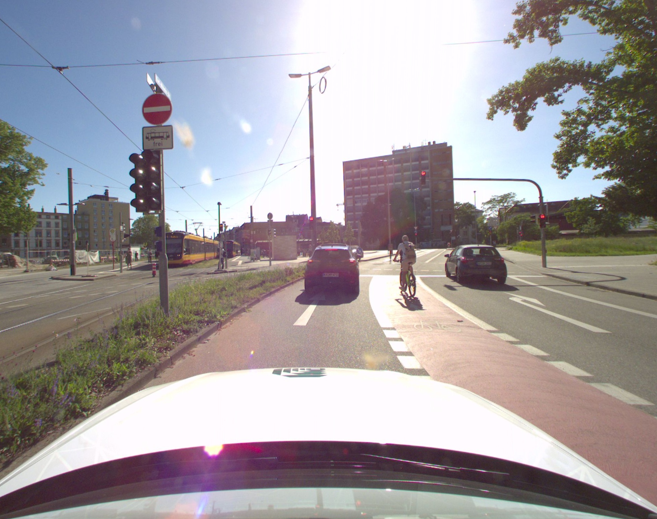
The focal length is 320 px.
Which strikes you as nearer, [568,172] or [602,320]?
[602,320]

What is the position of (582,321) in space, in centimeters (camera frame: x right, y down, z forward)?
(487, 117, 695)

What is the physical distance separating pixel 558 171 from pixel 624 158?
411 centimetres

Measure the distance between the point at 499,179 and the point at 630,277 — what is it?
868 cm

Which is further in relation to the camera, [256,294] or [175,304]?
[256,294]

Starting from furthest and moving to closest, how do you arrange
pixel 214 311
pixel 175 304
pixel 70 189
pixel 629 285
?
1. pixel 70 189
2. pixel 629 285
3. pixel 175 304
4. pixel 214 311

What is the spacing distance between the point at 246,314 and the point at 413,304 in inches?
167

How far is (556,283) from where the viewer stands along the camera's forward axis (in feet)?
42.9

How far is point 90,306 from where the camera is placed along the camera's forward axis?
8594mm

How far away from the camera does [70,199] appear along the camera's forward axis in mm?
19853

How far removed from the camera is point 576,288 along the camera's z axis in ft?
39.1

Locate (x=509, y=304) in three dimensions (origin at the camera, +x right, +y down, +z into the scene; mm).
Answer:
(4418, 1098, 8652)

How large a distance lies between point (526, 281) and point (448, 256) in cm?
304

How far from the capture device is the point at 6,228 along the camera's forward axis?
38.9 m

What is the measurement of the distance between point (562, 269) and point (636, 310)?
39.4 feet

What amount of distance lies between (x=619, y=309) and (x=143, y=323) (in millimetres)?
10357

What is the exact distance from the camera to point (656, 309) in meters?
8.29

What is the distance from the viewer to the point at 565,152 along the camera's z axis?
1479 centimetres

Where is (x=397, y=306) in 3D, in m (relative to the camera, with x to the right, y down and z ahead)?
(1.62, 1.14, 8.28)

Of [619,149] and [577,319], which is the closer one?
[577,319]

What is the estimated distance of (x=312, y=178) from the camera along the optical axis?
1951 centimetres

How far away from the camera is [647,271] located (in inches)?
597

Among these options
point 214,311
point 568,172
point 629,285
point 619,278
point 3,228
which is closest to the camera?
point 214,311
